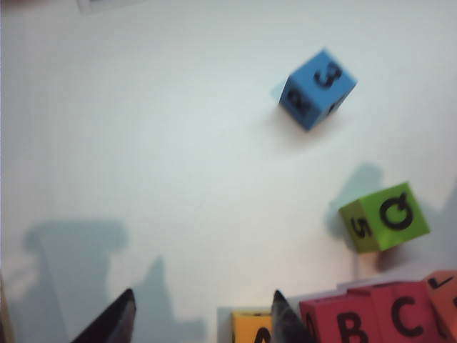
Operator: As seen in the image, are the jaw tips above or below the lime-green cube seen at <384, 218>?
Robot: The jaw tips appear below the lime-green cube seen at <384, 218> in the image.
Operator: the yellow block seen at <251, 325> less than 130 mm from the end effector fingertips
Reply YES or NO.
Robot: NO
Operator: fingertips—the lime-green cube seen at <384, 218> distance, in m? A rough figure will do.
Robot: The gap from the gripper tips to the lime-green cube seen at <384, 218> is around 0.25 m.
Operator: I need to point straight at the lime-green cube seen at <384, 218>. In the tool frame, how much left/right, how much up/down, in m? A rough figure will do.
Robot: To center the lime-green cube seen at <384, 218> on the tool axis, the gripper moves 0.14 m to the right and 0.10 m down.
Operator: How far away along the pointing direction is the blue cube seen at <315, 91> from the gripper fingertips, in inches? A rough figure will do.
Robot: The fingertips would come level with the blue cube seen at <315, 91> after a forward move of 10 in.
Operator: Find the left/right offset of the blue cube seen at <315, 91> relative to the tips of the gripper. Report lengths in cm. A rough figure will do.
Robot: Measured left/right from the fingertips, the blue cube seen at <315, 91> sits 9 cm to the right.
